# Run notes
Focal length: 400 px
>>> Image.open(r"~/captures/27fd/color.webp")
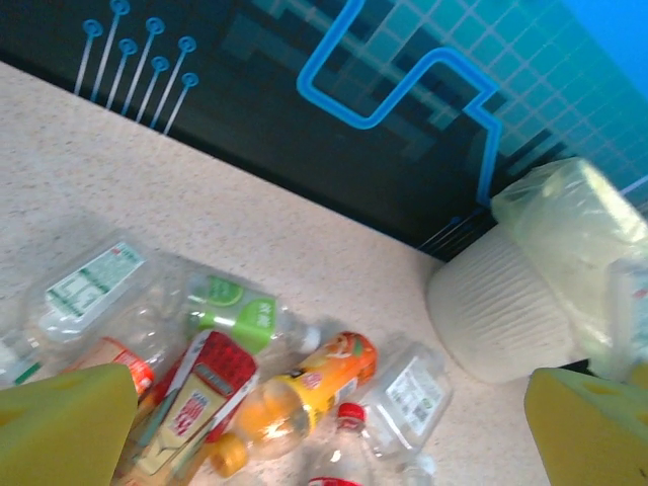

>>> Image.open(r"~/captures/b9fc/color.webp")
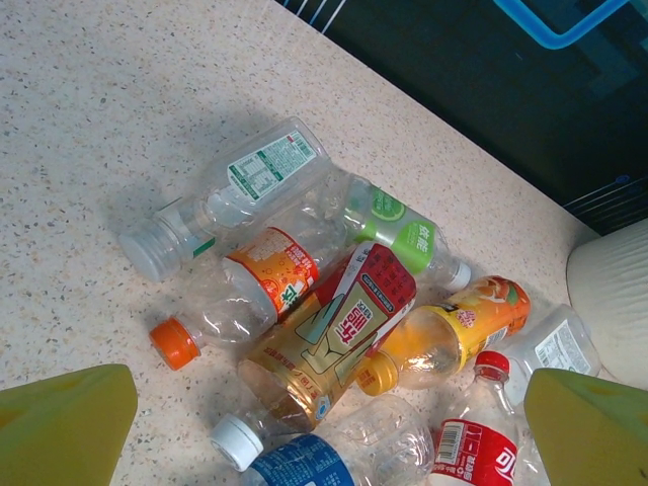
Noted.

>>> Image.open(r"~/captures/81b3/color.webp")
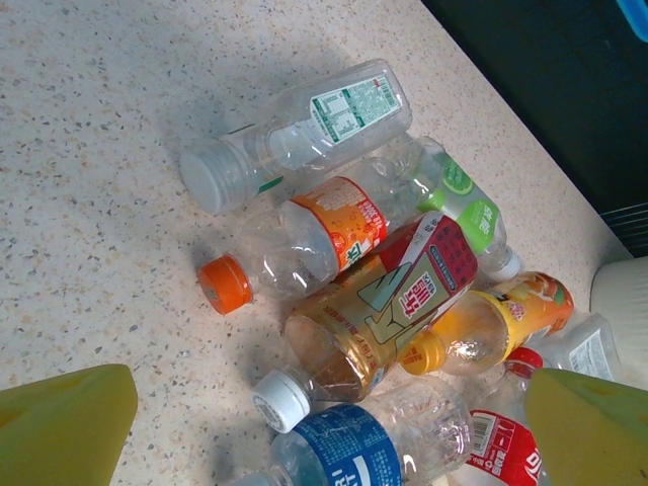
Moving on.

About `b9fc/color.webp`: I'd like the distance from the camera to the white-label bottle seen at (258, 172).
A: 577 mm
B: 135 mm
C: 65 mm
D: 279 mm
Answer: D
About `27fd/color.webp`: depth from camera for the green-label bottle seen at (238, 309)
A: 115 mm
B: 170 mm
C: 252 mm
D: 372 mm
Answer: D
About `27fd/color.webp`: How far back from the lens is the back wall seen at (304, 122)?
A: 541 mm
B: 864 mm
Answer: A
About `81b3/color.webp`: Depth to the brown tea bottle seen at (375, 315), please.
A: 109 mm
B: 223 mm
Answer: B
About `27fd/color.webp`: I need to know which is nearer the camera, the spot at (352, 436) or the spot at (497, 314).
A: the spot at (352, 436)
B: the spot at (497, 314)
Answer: A
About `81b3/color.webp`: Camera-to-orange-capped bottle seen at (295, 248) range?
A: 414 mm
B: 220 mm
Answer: B
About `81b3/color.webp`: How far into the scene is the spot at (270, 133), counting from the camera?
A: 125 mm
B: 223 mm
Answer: B
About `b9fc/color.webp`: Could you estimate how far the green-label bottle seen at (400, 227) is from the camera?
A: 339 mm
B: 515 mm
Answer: A
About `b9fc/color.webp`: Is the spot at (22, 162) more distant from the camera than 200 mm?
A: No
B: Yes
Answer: B
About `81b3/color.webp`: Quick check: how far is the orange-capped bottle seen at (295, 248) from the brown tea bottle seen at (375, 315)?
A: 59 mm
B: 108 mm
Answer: A
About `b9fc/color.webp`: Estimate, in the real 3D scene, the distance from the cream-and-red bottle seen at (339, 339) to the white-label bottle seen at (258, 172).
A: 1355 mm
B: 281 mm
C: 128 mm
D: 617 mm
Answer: C
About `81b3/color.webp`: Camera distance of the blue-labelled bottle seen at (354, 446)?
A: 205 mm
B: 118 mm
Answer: A
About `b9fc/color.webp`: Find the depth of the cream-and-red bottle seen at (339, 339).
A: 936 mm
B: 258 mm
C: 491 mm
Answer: B
